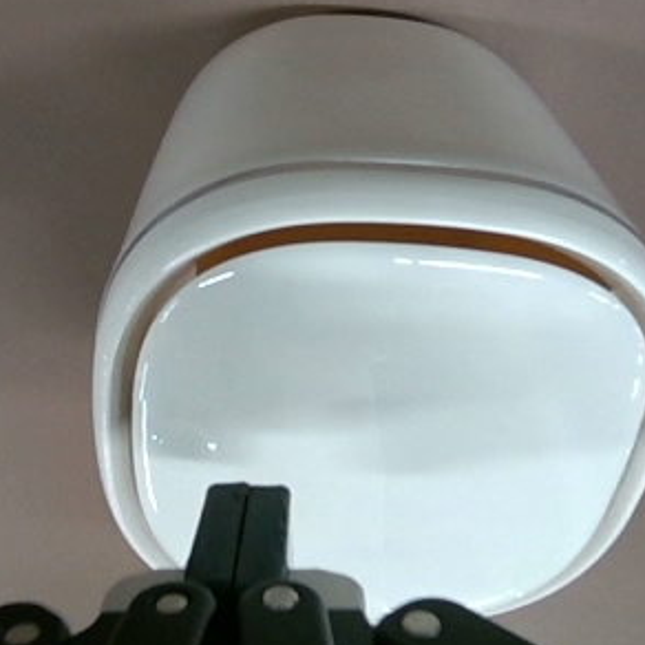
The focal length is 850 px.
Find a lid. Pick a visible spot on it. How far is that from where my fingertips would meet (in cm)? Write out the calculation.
Where the fingertips would meet: at (254, 510), depth ≈ 15.5 cm
Lid: at (442, 398), depth ≈ 18.2 cm
Ahead = object depth - fingertip depth = 18.2 - 15.5 = 2.7 cm
Right of the fingertips ≈ 3.9 cm
Down from the fingertips ≈ -1.5 cm
Distance = √(ahead² + right² + down²) = √(2.7² + 3.9² + (-1.5)²) = 5.0 cm
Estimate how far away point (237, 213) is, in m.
0.165
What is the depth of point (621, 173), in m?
0.309
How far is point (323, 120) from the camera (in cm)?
18.8
